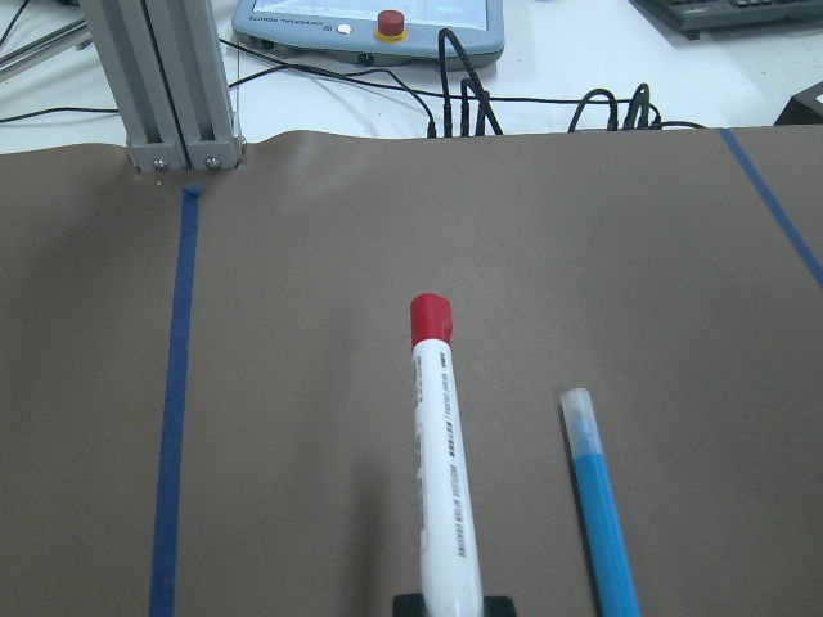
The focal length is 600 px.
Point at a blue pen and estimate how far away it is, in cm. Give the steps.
Position in the image: (610, 559)
Endpoints: (582, 507), (614, 501)
Size in the image = √((614 − 582)² + (507 − 501)²) = 33 px
Real size ≈ 1.5 cm
Depth = focal length × real size / size in the image = 600 × 1.5 / 33 = 27.3 cm
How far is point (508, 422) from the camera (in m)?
0.311
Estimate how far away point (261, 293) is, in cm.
34.7
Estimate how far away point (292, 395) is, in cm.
31.1
